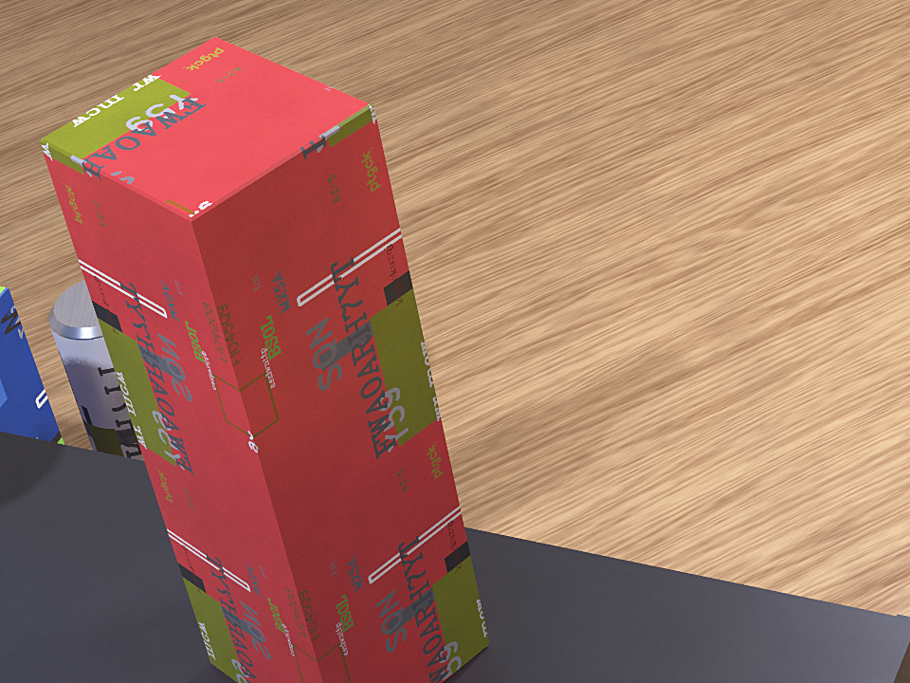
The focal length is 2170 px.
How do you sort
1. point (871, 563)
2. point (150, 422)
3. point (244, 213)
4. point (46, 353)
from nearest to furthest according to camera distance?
point (244, 213) < point (150, 422) < point (871, 563) < point (46, 353)

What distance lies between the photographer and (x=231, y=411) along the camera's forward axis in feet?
2.088

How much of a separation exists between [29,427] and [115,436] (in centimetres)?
10.3

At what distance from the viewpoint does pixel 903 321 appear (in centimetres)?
122.7

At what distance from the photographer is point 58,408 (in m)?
1.290

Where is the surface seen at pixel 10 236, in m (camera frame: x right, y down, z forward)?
(-0.296, -0.070, 1.447)

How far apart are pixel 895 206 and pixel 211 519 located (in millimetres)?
723

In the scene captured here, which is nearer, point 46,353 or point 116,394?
point 116,394

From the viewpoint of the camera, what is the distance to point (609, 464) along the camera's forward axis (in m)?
1.172

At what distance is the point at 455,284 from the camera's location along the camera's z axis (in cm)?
132.4

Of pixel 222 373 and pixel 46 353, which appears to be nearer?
pixel 222 373

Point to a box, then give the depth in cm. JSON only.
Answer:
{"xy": [274, 368], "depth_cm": 63.1}

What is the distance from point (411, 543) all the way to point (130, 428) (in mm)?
477

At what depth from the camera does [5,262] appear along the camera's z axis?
1423 millimetres

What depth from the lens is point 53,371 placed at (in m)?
1.320

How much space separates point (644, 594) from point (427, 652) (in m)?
0.083

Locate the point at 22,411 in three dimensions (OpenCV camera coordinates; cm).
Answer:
(-20.9, 3.4, 105.0)

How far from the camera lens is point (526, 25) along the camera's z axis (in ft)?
5.110
